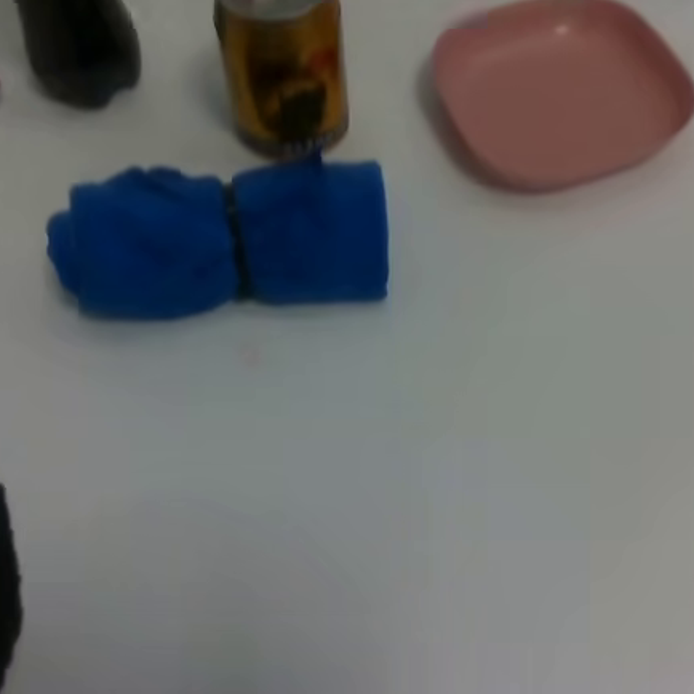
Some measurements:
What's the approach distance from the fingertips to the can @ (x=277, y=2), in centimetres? About 40.2 centimetres
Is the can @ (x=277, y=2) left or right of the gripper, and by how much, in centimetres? Left by 5.5 centimetres
